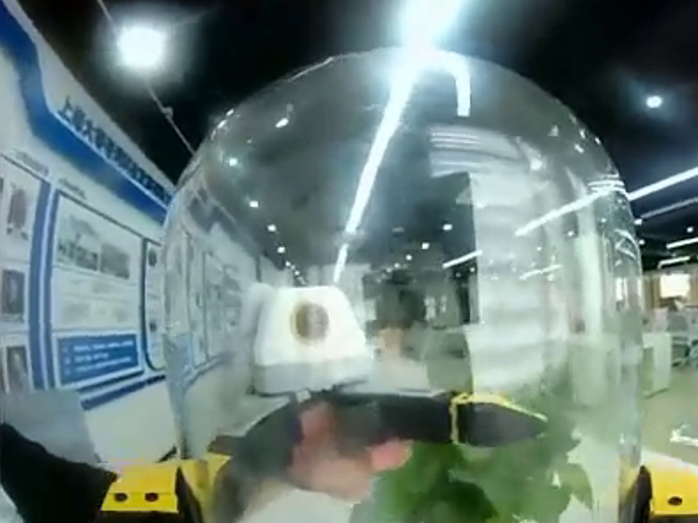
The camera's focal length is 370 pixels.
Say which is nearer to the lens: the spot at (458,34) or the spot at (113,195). the spot at (458,34)
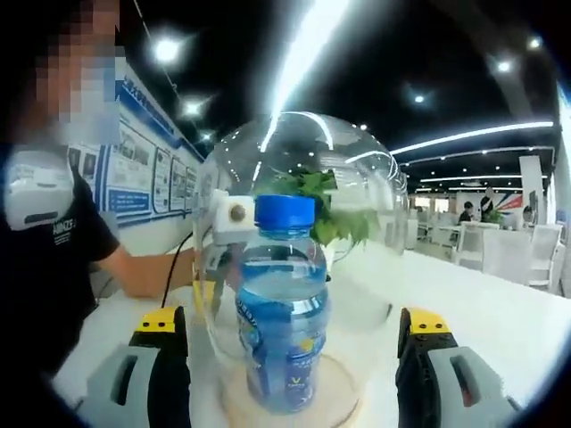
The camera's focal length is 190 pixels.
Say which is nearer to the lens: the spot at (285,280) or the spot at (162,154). the spot at (285,280)
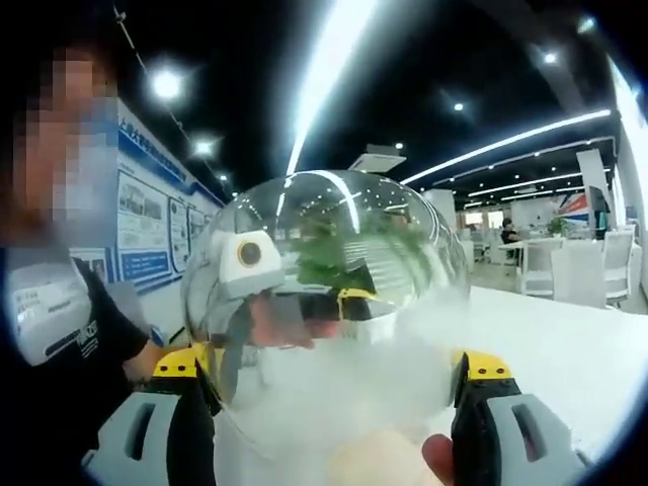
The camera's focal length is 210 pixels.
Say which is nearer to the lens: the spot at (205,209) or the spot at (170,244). the spot at (170,244)
